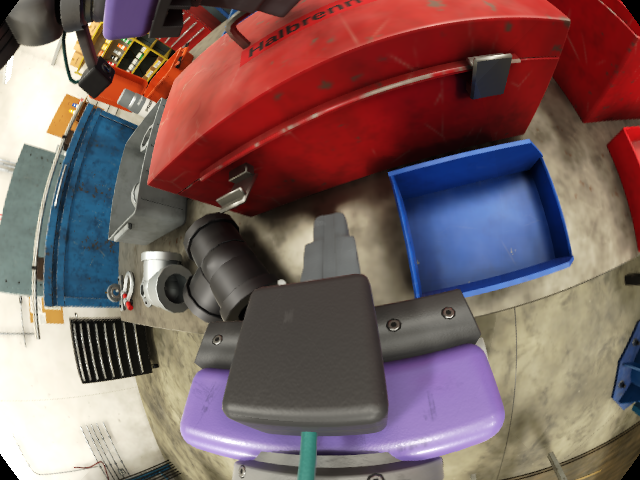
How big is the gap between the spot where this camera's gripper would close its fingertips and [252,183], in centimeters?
9.0

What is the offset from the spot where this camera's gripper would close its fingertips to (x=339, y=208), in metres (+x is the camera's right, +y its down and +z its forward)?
(0.015, -0.032, 0.121)

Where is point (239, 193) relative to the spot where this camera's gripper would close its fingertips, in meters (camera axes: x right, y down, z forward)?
(-0.076, -0.033, 0.025)

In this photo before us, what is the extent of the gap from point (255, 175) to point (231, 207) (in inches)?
1.55

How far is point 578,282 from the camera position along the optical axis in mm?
137

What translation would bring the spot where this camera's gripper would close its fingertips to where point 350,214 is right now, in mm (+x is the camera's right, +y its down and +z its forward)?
(27, -24, 114)

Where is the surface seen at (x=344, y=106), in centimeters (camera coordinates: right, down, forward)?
(1.7, -9.0, 13.8)

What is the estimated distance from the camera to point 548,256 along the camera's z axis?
0.522 feet

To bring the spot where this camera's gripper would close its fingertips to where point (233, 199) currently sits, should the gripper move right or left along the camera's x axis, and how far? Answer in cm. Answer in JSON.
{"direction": "left", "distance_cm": 8.3}

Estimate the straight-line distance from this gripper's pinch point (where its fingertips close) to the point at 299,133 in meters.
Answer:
0.086

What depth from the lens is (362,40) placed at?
9.7 centimetres

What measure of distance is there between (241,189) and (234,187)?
3.6cm

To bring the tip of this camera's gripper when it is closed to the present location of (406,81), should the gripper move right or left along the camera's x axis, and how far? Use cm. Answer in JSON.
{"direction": "right", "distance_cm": 4.7}

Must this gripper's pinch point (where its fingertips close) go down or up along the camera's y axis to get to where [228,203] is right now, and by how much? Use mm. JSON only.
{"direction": "up", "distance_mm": 26}

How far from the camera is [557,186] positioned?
160mm

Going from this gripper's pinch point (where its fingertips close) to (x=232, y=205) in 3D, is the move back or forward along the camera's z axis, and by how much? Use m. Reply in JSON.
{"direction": "forward", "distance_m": 0.028}

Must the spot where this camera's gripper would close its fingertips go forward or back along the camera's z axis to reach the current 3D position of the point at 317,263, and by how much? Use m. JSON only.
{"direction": "back", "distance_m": 0.047}

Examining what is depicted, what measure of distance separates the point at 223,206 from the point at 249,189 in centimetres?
2.9

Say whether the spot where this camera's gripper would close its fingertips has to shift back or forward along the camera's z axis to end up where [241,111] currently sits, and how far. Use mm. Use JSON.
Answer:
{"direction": "back", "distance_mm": 21}

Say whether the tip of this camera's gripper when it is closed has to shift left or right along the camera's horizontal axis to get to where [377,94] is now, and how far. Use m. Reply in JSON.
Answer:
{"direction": "right", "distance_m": 0.029}
